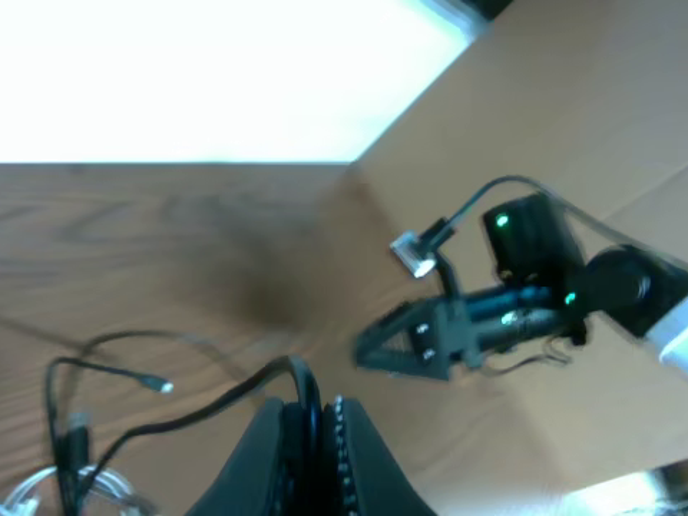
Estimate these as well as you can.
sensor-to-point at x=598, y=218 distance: 850 mm
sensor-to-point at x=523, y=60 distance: 876 mm
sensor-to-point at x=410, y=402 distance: 744 mm
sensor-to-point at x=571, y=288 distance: 397 mm
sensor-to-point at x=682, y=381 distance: 825 mm
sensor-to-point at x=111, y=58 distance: 469 mm
